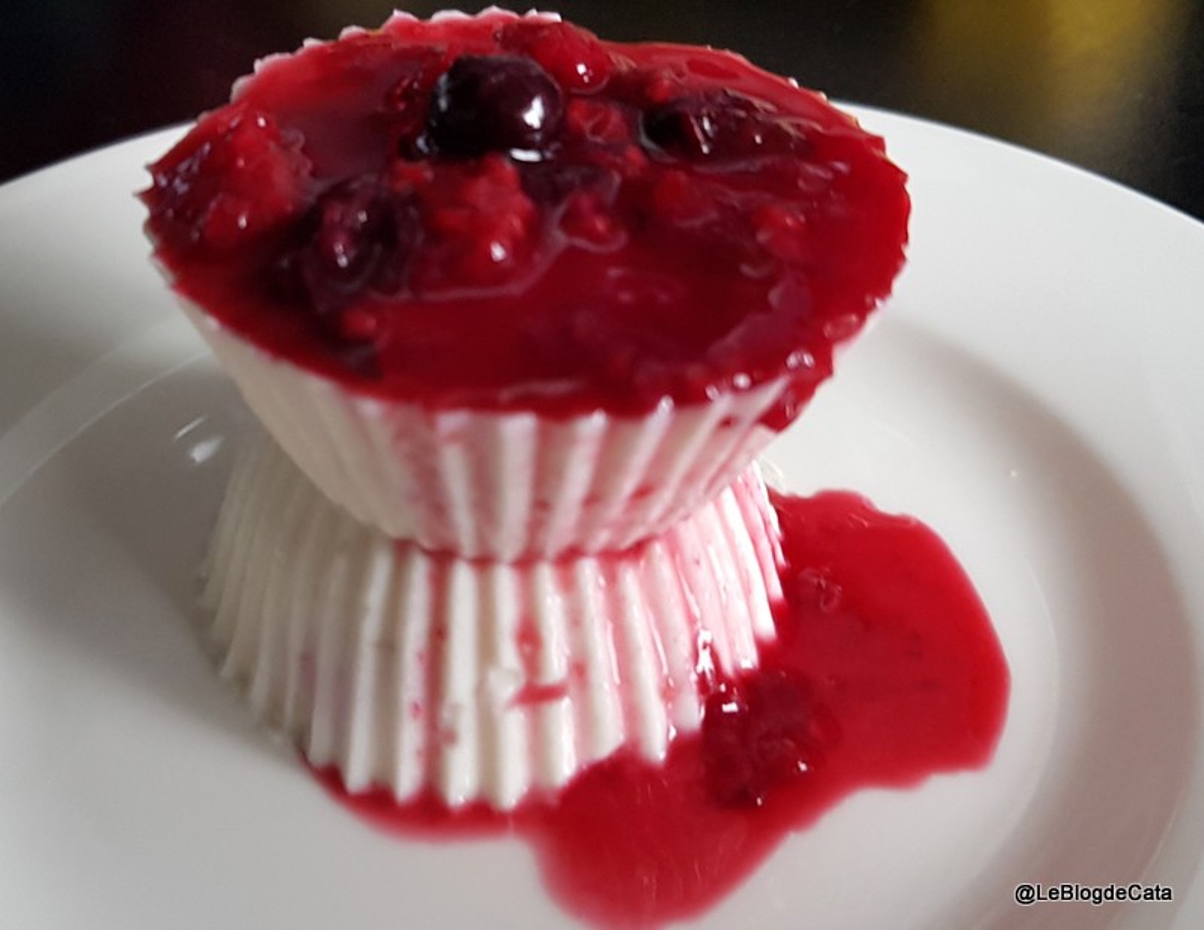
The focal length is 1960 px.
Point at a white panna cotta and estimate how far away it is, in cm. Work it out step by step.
Position in the image: (476, 637)
Edge pixels: (209, 632), (769, 637)
Size in pixels = sqrt((769 - 209)**2 + (637 - 632)**2) = 560 px
True size ~ 6.0 cm
Distance from the camera = focal length * true size / size in pixels = 1960 * 6.0 / 560 = 21.0 cm
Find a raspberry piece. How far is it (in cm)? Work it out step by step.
Position in the image: (229, 182)
Edge pixels: (157, 226), (295, 142)
Size in pixels = sqrt((295 - 157)**2 + (226 - 142)**2) = 162 px
True size ~ 1.6 cm
Distance from the camera = focal length * true size / size in pixels = 1960 * 1.6 / 162 = 19.4 cm
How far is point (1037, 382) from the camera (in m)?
0.26
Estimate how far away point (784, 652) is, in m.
0.23
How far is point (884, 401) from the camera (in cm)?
26.1
